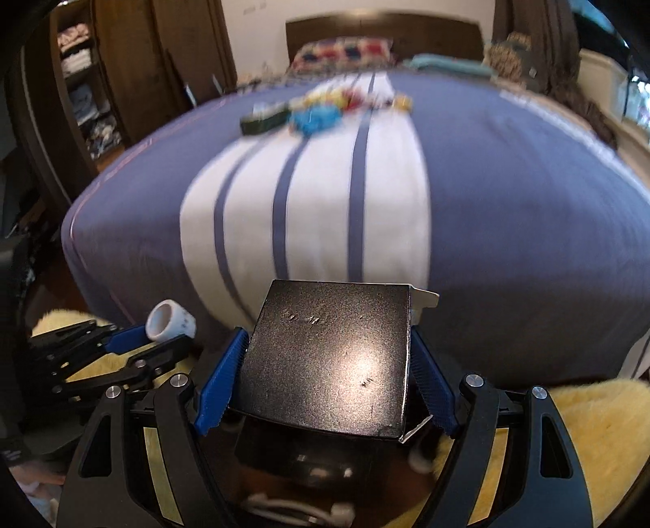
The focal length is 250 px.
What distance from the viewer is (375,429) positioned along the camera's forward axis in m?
0.070

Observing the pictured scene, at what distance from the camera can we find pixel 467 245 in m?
0.138

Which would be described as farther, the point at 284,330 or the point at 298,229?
the point at 298,229

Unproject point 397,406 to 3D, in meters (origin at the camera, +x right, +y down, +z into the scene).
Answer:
(0.025, 0.048, 0.075)

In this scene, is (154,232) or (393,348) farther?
(154,232)

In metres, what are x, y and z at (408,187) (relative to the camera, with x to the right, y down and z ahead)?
(0.054, -0.052, 0.150)

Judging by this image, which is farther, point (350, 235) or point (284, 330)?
point (350, 235)

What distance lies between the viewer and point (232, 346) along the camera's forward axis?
0.091 metres

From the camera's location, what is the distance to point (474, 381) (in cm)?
6.5

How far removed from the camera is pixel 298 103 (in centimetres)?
31.8

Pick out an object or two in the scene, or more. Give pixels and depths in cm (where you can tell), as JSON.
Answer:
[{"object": "yellow shaggy rug", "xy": [601, 431]}, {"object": "wardrobe", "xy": [98, 81]}, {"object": "striped bedspread", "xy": [325, 195], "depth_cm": 16.0}, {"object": "flat black box", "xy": [331, 362], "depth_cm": 9.2}]

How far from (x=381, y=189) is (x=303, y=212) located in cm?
5.4

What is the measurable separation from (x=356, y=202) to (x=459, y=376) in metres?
0.118

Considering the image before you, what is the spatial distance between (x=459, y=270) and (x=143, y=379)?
0.658ft

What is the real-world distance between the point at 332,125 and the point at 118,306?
0.371 meters

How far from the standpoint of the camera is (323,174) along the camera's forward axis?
168mm

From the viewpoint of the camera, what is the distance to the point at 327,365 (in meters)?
0.091

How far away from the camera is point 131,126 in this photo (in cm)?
94.9
